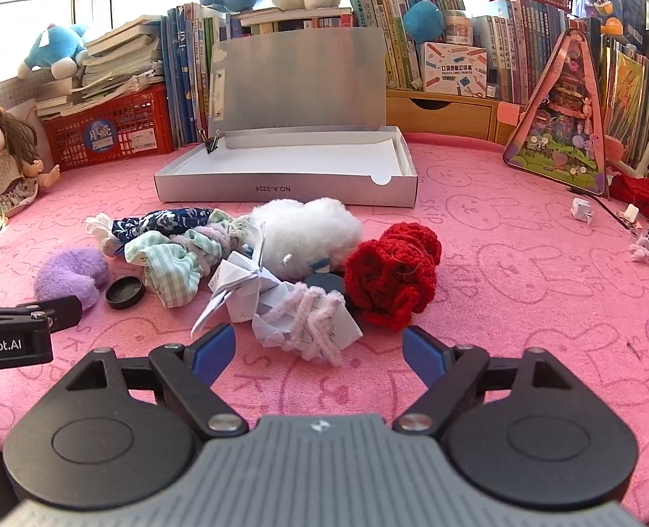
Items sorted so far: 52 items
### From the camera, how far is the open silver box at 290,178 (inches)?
12.6 in

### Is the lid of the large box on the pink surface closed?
No

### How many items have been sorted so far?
So far, 52 items have been sorted.

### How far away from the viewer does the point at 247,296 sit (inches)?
6.9 in

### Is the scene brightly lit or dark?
Brightly lit

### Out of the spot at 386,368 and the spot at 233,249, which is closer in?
the spot at 386,368

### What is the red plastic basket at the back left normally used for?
Holding and storing things

